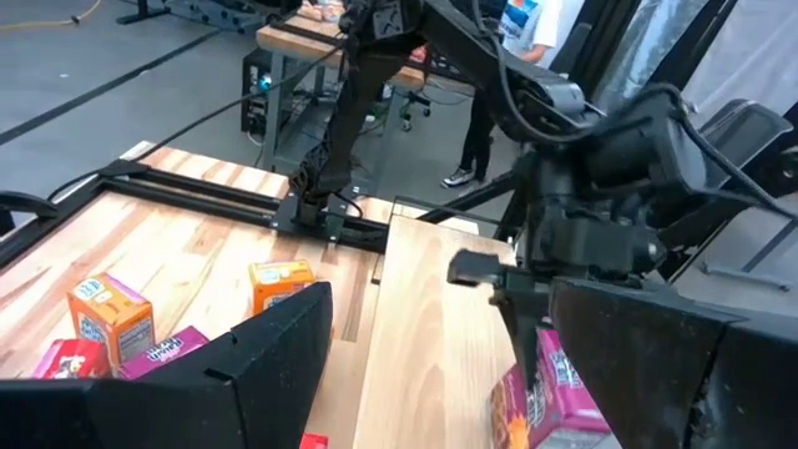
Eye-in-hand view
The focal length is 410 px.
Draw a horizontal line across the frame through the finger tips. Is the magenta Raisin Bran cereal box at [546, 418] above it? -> no
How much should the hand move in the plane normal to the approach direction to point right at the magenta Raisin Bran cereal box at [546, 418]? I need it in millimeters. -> 96 to the right, then 179 down
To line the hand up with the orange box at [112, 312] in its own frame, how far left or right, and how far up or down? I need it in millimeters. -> 303 to the left, then 162 down
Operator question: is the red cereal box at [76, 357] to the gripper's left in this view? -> yes
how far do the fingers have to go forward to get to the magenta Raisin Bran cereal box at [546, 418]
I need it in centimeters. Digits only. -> 13.6
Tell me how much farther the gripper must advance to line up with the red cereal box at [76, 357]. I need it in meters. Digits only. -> 0.197
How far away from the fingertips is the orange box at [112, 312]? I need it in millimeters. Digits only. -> 426
